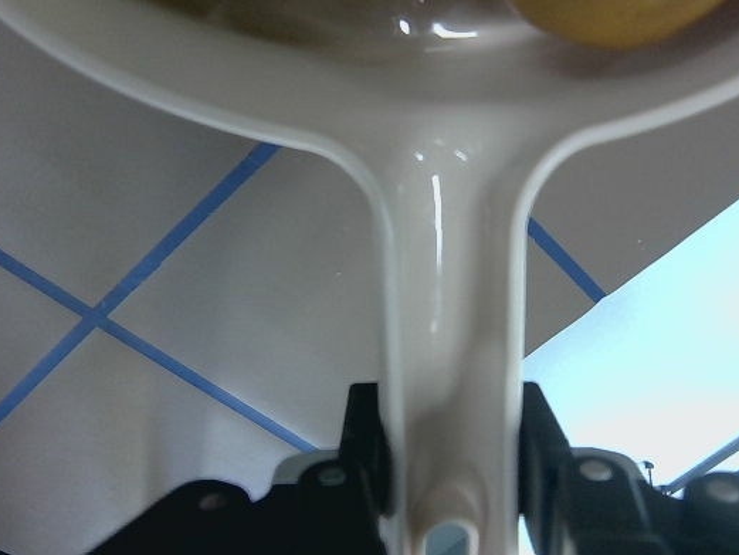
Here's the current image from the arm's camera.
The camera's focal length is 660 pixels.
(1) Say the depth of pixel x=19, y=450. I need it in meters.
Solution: 0.482 m
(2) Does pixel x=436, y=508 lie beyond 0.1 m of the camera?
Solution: yes
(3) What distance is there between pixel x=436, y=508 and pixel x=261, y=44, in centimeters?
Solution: 13.8 cm
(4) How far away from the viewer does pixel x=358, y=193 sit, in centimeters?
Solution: 40.0 cm
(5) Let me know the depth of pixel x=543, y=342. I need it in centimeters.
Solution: 47.1 cm
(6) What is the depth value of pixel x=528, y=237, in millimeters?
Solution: 427 mm
